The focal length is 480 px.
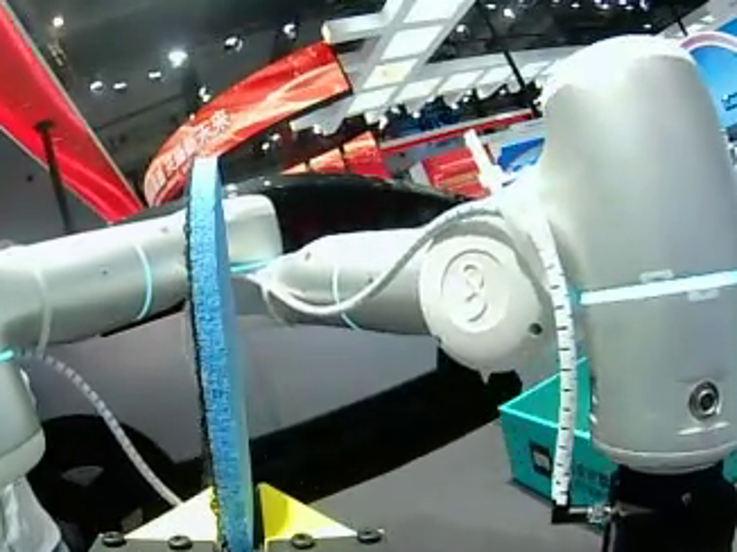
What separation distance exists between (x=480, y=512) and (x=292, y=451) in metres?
2.082

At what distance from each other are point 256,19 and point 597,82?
7.013 metres

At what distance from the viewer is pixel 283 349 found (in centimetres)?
258.2

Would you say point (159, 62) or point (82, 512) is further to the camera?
point (159, 62)

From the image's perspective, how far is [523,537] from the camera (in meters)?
0.595

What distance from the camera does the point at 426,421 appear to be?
9.318ft

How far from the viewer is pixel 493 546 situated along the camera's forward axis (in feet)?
1.965

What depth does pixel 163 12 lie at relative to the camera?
513.3cm

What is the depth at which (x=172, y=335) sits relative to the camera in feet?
7.978

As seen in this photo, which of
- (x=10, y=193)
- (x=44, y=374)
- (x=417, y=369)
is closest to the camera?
(x=44, y=374)

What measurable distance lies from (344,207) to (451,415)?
1.413 m

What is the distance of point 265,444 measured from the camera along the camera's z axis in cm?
255.3

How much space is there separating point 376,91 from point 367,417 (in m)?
5.984

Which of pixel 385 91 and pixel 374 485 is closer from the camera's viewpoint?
pixel 374 485

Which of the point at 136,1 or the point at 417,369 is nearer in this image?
the point at 417,369

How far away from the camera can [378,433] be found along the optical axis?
2.754 m

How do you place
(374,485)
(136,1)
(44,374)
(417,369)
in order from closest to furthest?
(374,485) < (44,374) < (417,369) < (136,1)

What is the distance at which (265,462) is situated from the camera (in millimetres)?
2541

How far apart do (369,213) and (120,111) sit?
17.576 ft

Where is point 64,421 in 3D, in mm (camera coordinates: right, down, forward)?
(-1658, 812, 2186)

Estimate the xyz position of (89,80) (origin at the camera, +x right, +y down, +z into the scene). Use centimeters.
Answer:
(-366.9, -285.0, 546.3)

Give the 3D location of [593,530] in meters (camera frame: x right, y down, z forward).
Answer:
(0.334, 0.327, 0.544)

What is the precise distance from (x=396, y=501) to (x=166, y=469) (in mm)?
2029
